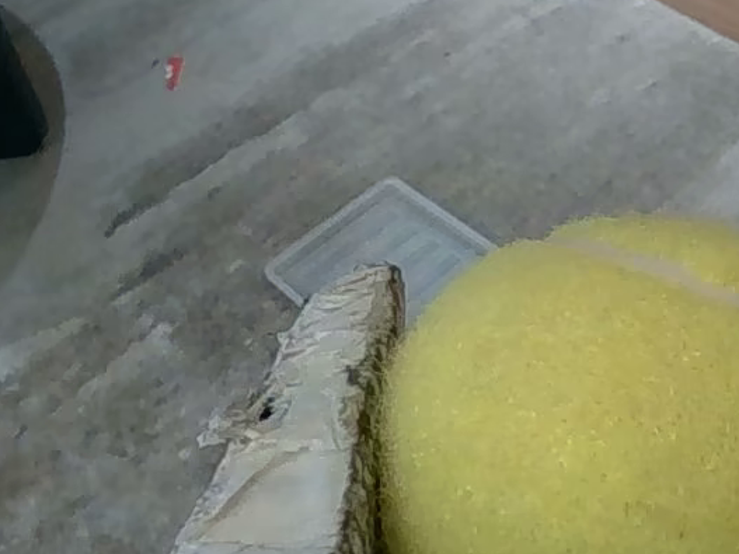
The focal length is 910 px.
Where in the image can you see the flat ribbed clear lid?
[382,237]

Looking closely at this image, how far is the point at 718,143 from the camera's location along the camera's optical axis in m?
0.967

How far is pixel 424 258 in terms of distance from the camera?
939 mm

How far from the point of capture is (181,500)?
83.8 centimetres

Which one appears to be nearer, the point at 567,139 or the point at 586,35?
the point at 567,139

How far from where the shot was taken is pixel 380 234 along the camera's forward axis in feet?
3.239

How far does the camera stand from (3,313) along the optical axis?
104.0 cm

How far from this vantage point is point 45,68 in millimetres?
1319

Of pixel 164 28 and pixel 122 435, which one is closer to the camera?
pixel 122 435

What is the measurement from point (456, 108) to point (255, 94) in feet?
0.851

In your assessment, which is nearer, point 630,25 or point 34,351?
point 34,351

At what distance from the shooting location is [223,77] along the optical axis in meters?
1.228

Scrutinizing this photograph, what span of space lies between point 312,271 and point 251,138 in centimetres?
25.5

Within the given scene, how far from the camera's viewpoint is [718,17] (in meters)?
1.114

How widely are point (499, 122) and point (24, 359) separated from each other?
1.865 ft

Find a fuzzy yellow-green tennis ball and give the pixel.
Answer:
(642, 498)

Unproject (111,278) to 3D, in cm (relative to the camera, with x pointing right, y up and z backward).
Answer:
(-26.9, -0.5, -103.5)

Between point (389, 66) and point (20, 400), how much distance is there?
575 millimetres

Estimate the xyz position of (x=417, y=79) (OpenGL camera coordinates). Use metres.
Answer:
(0.063, 0.242, -1.146)
